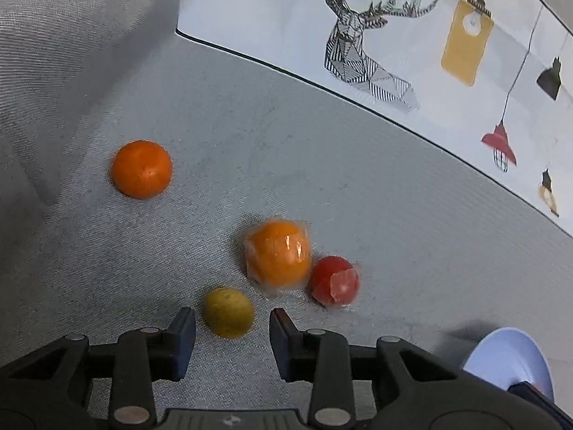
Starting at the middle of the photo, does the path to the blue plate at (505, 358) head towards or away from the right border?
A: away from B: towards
B
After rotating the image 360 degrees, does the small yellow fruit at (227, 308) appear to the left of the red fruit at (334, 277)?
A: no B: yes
B
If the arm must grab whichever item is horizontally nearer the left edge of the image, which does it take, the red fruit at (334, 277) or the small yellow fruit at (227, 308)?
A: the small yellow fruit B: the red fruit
A
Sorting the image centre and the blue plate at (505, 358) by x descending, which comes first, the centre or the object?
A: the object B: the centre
A
